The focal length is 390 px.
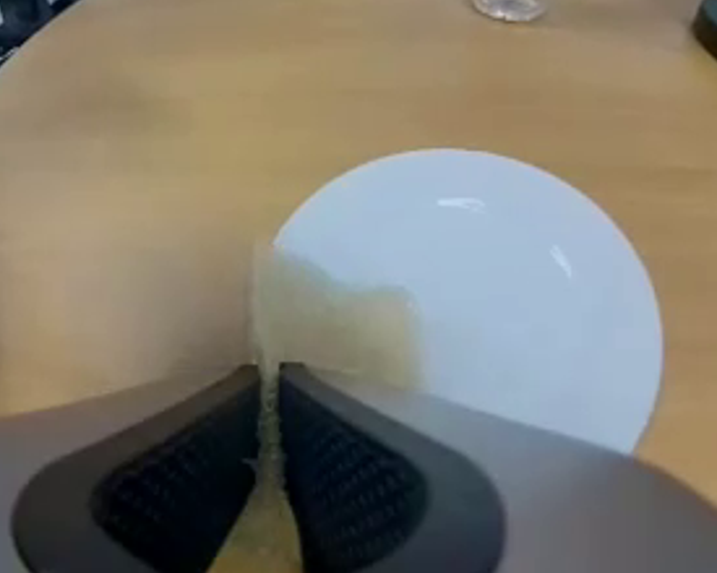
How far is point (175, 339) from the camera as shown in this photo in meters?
0.158

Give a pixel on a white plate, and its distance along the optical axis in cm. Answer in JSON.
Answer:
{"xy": [504, 285], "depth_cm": 16.1}

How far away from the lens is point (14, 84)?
0.286m

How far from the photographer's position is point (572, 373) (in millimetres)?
143

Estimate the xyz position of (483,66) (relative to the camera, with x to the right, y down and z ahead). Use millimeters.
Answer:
(89, -140, 234)

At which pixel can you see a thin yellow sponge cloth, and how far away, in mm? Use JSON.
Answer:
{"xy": [327, 313], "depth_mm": 149}

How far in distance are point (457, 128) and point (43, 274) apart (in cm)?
24.4

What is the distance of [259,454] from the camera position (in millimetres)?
115

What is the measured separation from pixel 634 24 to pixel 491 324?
0.301 metres

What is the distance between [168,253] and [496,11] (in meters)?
0.297

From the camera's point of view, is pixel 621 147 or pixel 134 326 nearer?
pixel 134 326

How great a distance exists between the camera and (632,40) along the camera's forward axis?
0.245 m

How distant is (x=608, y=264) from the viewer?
6.06 inches

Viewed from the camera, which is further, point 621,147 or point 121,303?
point 621,147

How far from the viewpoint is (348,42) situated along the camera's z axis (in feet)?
0.847

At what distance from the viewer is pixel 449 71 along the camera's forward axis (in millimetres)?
233

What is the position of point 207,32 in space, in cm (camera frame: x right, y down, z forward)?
(-13.3, -22.7, 28.8)

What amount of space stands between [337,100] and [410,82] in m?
0.049

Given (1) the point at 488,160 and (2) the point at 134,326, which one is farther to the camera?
(1) the point at 488,160
